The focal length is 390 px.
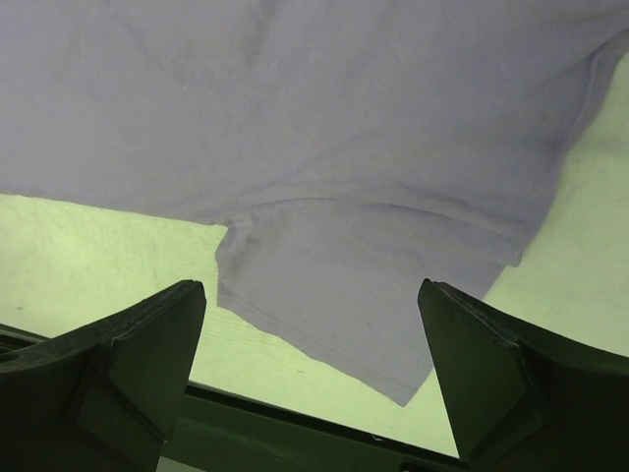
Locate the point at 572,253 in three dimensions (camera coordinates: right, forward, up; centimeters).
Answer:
(16.0, 23.5, -1.1)

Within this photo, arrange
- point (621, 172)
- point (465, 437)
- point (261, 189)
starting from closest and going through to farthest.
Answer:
1. point (465, 437)
2. point (621, 172)
3. point (261, 189)

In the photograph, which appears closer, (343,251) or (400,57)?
(400,57)

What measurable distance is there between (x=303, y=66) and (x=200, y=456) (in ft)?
1.533

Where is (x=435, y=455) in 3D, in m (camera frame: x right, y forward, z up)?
(0.112, 0.347, -0.200)

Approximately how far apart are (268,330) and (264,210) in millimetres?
116

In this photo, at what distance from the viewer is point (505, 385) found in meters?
0.083

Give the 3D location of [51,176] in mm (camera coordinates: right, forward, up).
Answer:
(-238, 349, 53)

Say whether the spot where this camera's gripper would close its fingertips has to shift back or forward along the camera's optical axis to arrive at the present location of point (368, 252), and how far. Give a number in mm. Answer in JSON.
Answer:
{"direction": "forward", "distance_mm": 130}

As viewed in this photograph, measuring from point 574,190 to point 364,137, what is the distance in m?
0.126

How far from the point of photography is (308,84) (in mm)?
242

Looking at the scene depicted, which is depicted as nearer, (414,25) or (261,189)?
(414,25)

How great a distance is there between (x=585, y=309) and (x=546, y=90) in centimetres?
14.2

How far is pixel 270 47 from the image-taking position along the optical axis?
24.0 cm

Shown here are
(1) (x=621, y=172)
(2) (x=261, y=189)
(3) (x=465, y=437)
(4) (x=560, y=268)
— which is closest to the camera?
(3) (x=465, y=437)

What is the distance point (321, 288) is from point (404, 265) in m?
0.069

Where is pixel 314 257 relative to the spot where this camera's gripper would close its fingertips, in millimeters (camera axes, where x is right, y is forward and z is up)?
(5, 146, 2)

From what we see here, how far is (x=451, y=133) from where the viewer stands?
0.228 m

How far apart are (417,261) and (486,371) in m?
0.182

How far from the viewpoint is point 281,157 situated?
0.884ft

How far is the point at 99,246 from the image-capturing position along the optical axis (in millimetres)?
369

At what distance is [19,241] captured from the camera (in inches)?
15.98

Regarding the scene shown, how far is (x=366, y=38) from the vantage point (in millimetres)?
221

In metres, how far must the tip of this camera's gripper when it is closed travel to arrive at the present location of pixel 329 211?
0.132

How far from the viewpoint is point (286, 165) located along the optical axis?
271 mm

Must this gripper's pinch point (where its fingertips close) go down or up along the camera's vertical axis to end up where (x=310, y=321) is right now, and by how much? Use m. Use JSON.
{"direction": "down", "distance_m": 0.054}

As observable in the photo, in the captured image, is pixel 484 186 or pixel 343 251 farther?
pixel 343 251
